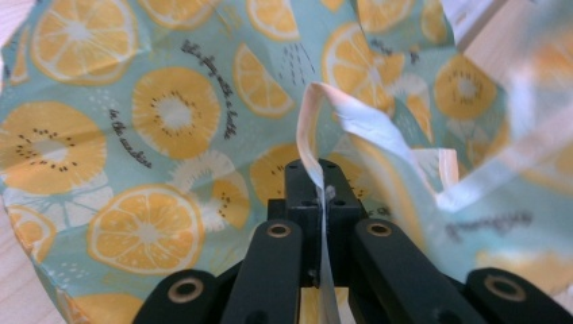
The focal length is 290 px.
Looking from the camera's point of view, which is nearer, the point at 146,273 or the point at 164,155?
the point at 146,273

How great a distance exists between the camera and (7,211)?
14.6 centimetres

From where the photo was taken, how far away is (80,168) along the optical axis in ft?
0.55

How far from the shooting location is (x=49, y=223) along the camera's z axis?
0.498ft

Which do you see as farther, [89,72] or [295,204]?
[89,72]

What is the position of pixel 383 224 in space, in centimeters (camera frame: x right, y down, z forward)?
(2.4, 1.6, 7.4)

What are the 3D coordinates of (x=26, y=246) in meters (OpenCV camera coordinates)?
(-0.122, 0.039, 0.136)

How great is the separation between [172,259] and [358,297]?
0.12 meters

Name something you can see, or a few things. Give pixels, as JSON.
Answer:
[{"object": "white strap", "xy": [352, 124]}]

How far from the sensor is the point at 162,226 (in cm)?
17.0

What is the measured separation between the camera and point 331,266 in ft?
0.27

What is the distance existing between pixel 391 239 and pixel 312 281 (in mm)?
30

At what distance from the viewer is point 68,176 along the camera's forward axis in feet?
0.54

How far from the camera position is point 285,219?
0.08 metres

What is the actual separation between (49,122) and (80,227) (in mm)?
64

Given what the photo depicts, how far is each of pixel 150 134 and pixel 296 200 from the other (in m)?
0.13

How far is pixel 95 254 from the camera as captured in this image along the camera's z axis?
6.06 inches
